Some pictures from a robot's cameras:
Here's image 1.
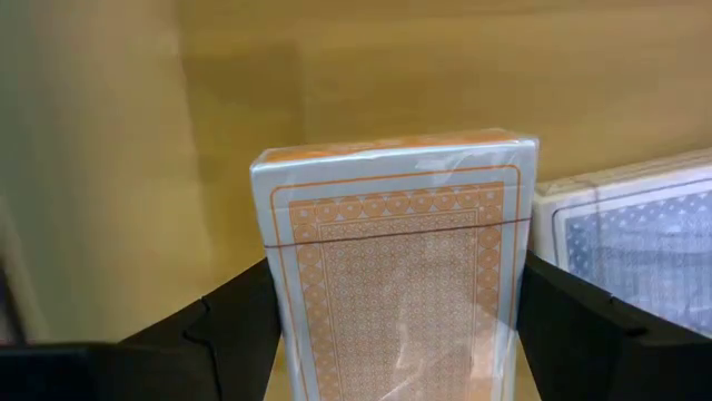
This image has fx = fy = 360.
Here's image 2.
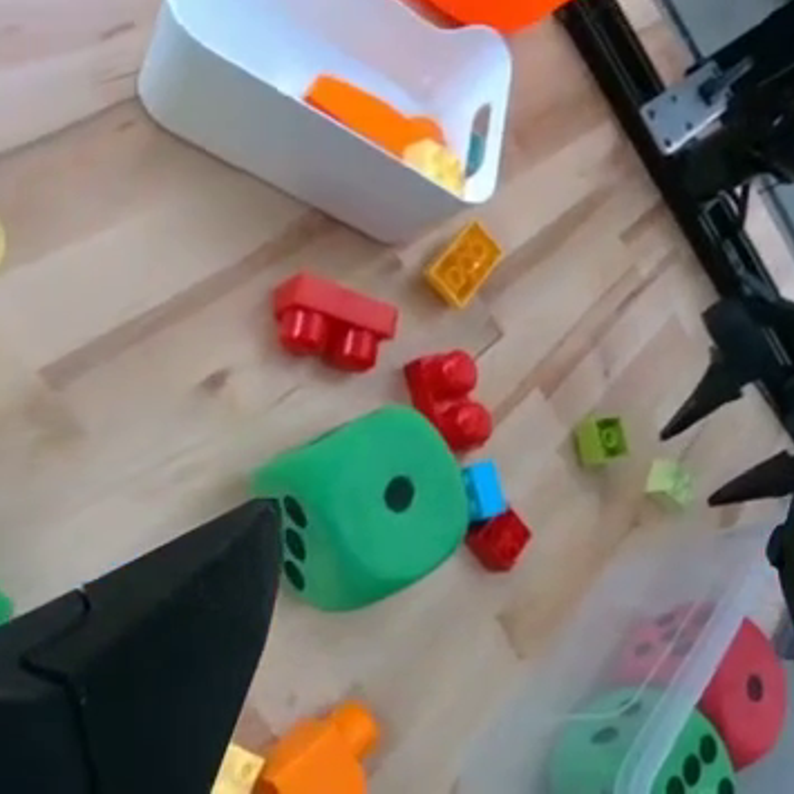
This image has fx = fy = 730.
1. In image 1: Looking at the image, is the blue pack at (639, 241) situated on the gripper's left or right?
right
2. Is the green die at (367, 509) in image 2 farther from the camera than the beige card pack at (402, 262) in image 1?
yep
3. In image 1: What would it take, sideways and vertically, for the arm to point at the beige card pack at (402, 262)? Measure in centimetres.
right: 0.0 cm; up: 1.3 cm
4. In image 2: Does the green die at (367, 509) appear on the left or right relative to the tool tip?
left
